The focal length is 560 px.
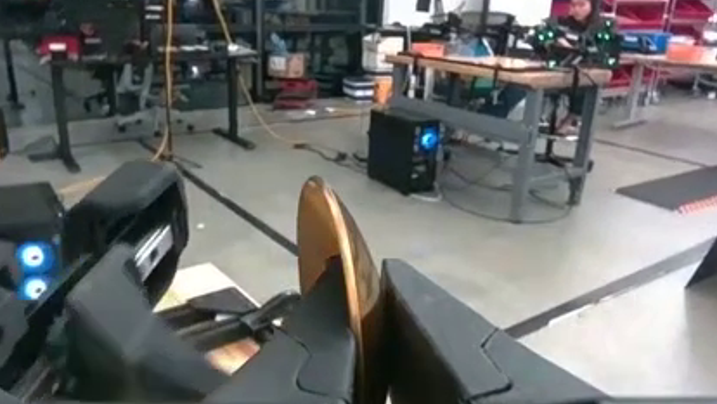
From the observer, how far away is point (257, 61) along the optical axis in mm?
5333

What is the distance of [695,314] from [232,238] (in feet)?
6.831

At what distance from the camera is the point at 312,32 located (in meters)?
5.577

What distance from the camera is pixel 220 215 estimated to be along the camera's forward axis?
314.4 centimetres

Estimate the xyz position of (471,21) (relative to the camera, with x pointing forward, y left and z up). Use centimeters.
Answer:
(378.8, -75.2, 120.4)

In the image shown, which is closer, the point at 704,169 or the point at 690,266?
the point at 690,266

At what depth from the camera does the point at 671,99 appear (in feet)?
20.026

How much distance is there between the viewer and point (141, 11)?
12.379ft

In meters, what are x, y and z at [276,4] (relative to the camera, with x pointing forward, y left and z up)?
(5.341, 0.793, 1.895)

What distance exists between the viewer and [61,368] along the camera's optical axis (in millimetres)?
159

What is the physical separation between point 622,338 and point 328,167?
7.847ft

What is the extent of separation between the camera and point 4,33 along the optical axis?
11.830ft

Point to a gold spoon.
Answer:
(322, 228)

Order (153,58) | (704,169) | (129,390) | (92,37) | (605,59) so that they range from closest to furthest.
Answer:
(129,390), (605,59), (92,37), (153,58), (704,169)

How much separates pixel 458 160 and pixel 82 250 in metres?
3.904

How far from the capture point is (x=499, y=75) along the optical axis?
3145 millimetres

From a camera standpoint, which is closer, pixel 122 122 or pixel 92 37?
pixel 92 37

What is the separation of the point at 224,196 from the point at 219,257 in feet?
2.757
